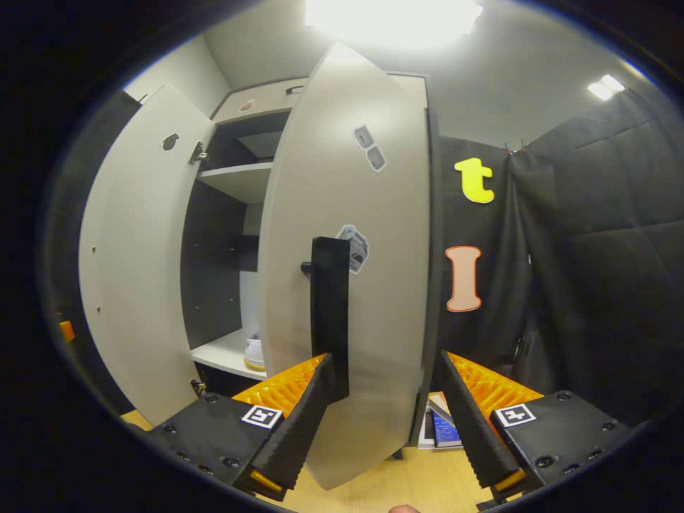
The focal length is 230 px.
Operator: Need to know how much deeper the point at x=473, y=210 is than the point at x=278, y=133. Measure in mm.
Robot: 404 mm.
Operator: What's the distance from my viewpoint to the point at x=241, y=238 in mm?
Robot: 665 mm.
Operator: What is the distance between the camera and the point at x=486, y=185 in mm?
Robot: 915 mm.
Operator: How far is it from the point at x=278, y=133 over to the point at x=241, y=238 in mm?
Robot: 363 mm.
